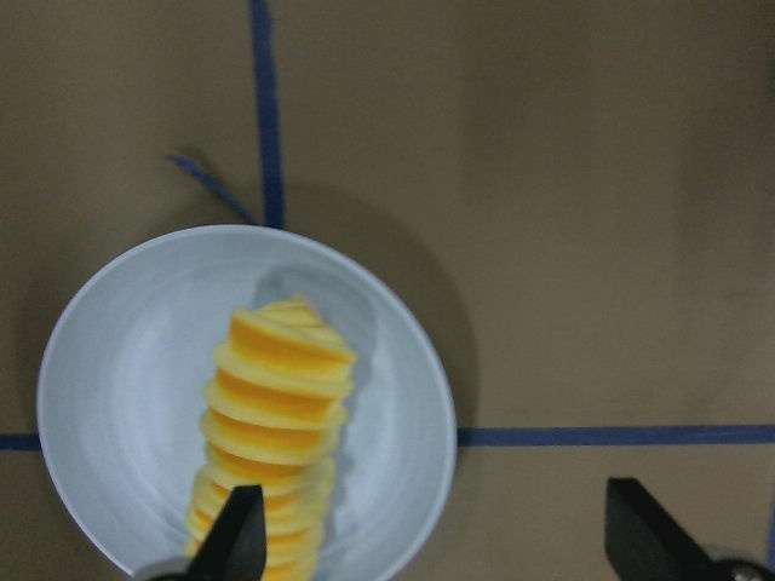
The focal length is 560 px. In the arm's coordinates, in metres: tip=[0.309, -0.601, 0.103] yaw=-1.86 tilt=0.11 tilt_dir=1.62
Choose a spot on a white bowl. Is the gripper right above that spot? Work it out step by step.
White bowl: pixel (125, 372)
Where the gripper would land: (437, 393)
Error right in the picture ≈ -0.156 m
Error up in the picture ≈ 0.003 m
Picture right, in the arm's axes = (cos(yaw), sin(yaw)) = (cos(-1.86), sin(-1.86)) = (-0.285, -0.958)
Picture up, in the arm's axes = (-sin(yaw), cos(yaw)) = (0.958, -0.285)
Move = error right · picture right + error up · picture up = -0.156 · (-0.285, -0.958) + 0.003 · (0.958, -0.285) = (0.047, 0.149) m
Goal = tip + move = (0.309, -0.601) + (0.047, 0.149) = (0.356, -0.452) m
Distance to move = √(0.047² + 0.149²) = 0.156 m
Lined up (within 0.02 m)? 0.156 ≥ 0.02, so no
